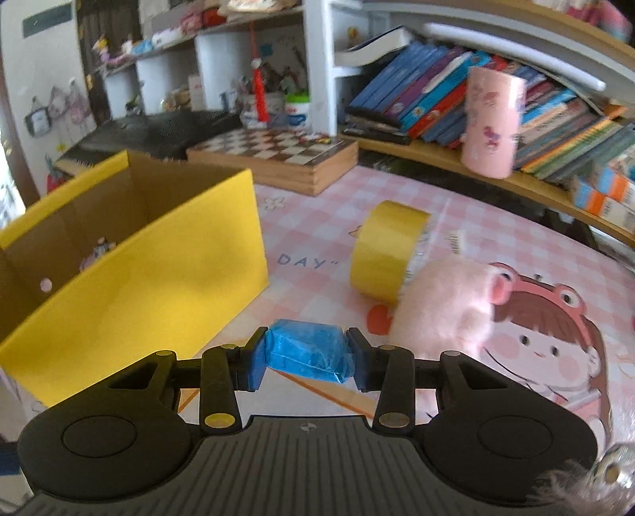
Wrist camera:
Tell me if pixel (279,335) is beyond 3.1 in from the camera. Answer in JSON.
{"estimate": true}
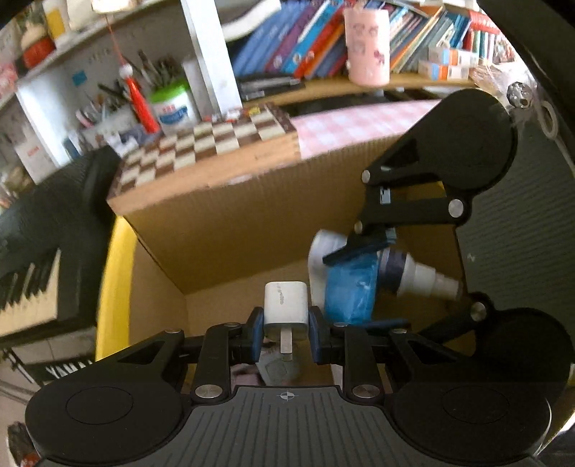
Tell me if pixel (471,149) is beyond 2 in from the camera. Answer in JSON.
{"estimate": true}
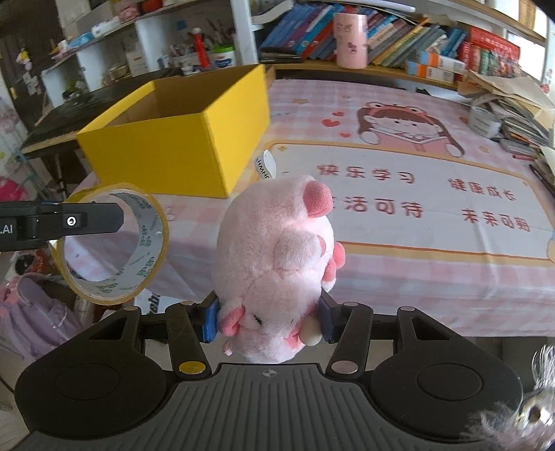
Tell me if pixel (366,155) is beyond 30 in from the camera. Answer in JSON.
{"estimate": false}
